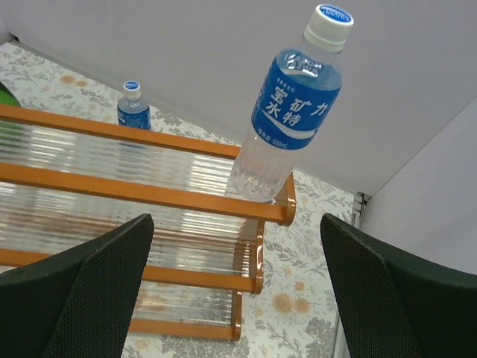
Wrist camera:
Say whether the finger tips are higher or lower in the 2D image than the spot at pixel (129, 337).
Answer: higher
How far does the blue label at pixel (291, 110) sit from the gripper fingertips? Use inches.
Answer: 5.0
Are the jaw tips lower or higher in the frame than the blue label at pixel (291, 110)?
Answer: lower
